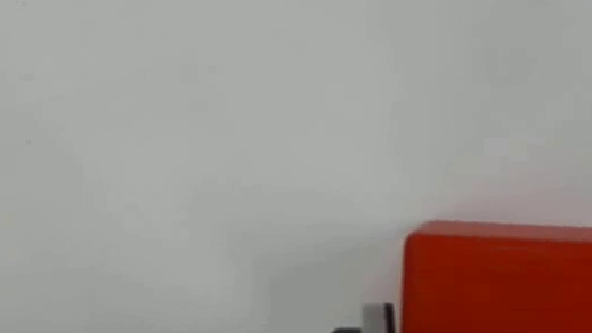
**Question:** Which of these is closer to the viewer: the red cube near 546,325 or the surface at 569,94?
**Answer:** red cube near 546,325

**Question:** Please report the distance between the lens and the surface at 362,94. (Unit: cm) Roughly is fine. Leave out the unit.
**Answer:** 19

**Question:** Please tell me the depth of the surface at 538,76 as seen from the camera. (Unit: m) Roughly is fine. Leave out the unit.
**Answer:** 0.18

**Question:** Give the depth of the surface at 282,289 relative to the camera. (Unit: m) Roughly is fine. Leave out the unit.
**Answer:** 0.20

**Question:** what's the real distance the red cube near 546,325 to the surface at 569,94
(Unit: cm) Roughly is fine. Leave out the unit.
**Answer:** 6

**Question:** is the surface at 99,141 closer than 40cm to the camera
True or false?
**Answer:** True

